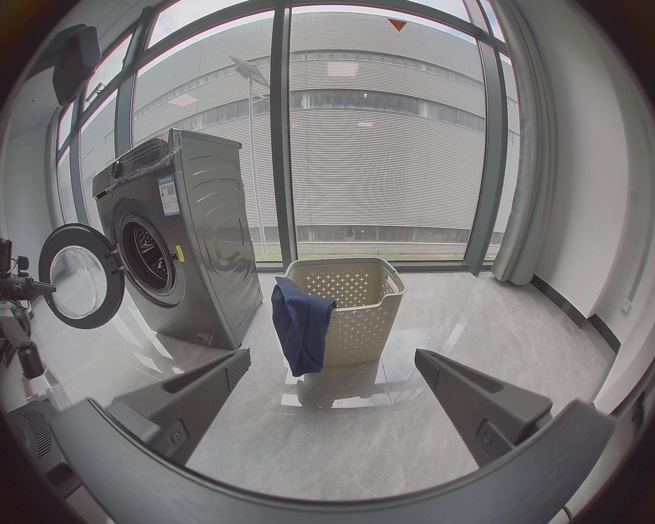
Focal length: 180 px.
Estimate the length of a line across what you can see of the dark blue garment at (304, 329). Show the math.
Real span: about 15.2 cm
Endpoints: (272, 322), (326, 334)
Span in the image = sqrt((326 - 272)^2 + (334 - 322)^2) = 55 px
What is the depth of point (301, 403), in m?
0.50
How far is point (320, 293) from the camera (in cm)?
74.9
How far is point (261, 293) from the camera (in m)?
0.97
